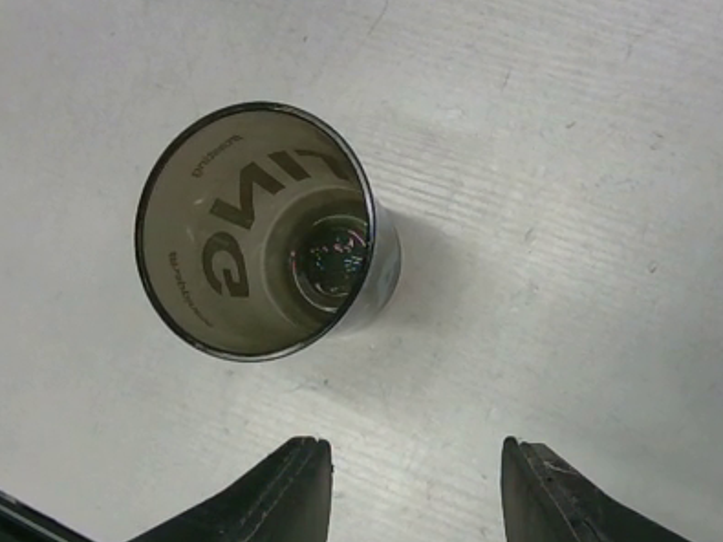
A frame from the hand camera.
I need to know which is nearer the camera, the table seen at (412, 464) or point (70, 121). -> the table seen at (412, 464)
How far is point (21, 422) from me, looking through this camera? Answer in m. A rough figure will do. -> 0.38m
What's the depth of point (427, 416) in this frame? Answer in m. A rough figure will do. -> 0.32m
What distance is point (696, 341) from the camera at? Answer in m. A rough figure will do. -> 0.29m
